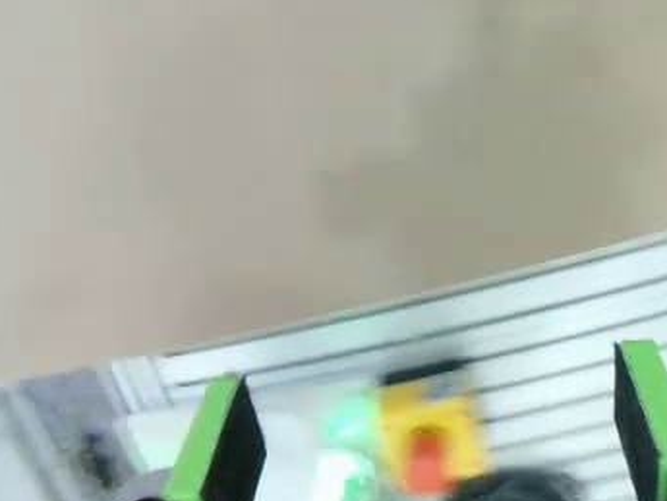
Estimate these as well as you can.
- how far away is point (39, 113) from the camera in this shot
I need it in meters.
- About 0.385m.
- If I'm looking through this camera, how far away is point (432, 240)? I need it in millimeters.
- About 370mm.
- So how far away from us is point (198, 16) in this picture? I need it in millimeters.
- About 350mm.
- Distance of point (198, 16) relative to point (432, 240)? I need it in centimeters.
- About 17.2cm.
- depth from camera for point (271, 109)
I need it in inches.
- About 14.2in.
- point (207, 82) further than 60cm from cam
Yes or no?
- No.
